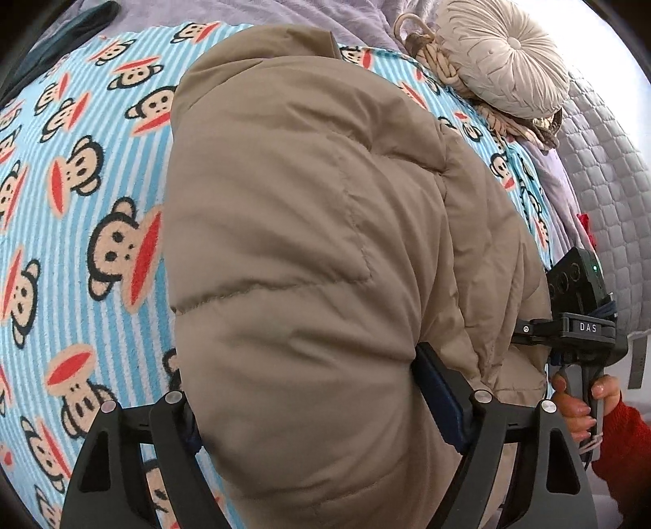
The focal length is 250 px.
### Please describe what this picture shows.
A puffy beige padded garment lies on blue striped monkey-print fabric, with black gripper jaws in the foreground and a red-sleeved hand holding a black device at the right.

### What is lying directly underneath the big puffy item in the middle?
A blue striped cloth with a monkey print is under it.

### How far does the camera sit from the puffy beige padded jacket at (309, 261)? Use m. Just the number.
0.068

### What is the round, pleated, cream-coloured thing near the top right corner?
A round cushion

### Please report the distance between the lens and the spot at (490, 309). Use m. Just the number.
0.102

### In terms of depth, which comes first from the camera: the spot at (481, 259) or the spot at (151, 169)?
spot at (481, 259)

